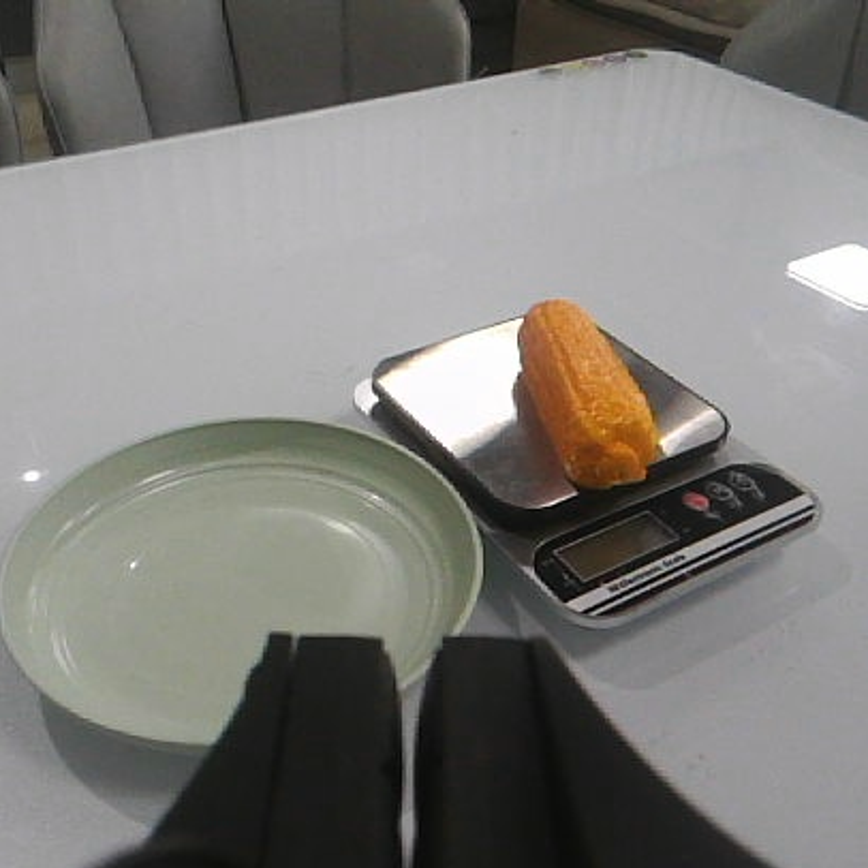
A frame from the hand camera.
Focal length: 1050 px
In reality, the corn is 0.045 metres wide.
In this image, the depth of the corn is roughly 0.447 metres.
